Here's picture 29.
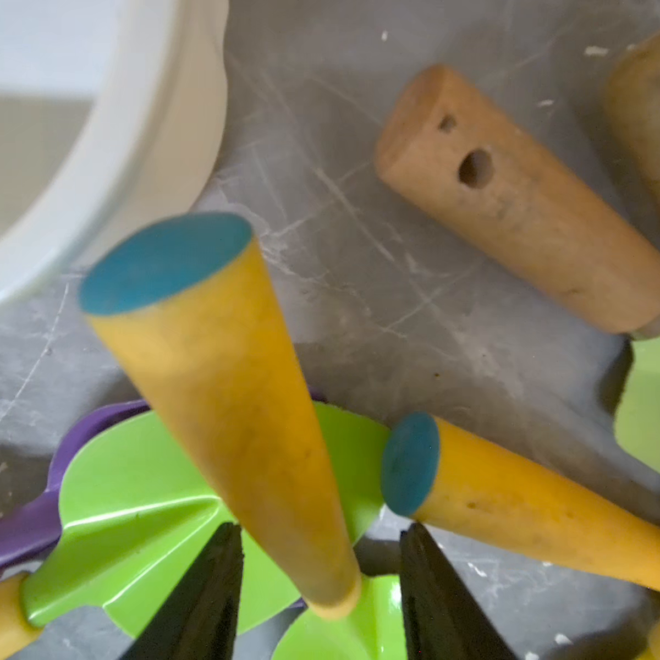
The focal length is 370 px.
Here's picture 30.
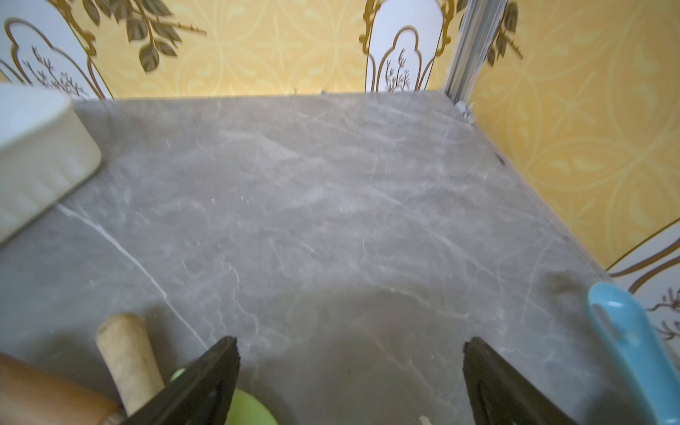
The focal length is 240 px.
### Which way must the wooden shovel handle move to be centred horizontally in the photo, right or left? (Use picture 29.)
left

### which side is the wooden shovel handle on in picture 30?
left

